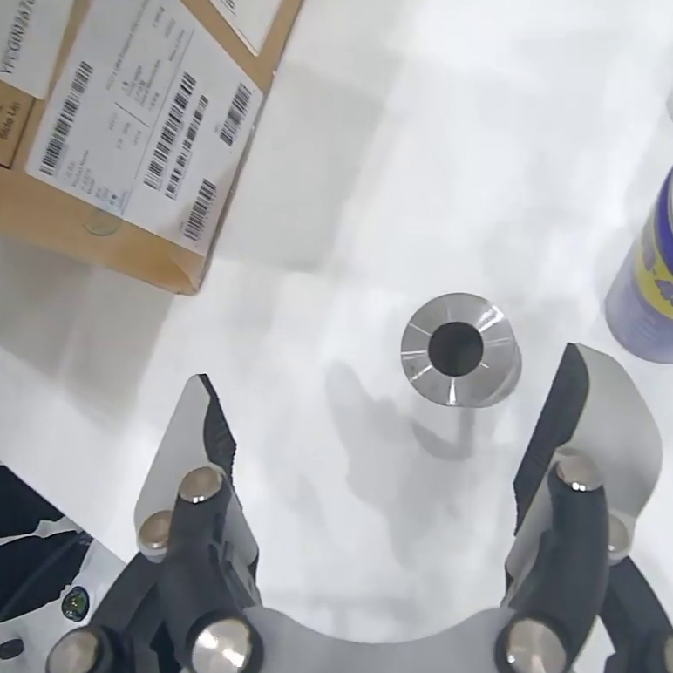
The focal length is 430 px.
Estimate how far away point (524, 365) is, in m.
0.182
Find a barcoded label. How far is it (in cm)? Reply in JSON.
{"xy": [57, 143], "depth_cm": 15.8}
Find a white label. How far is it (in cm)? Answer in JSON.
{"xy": [146, 124], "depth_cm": 18.7}
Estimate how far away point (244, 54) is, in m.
0.217
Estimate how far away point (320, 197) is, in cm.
22.6
